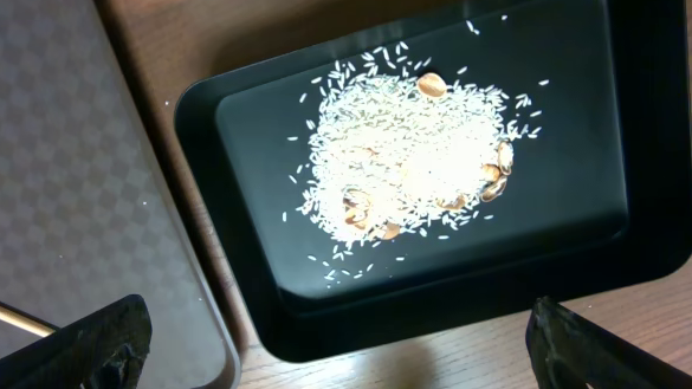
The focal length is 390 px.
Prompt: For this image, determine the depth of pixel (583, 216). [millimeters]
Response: about 263 millimeters

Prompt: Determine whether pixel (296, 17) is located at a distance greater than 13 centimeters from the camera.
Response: yes

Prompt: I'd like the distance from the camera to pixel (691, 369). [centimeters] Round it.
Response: about 30 centimeters

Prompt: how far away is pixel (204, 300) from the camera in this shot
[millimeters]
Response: about 280 millimeters

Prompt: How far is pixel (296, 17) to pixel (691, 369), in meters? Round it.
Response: about 0.38 meters

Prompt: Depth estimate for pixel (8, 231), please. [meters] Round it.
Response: about 0.26 meters

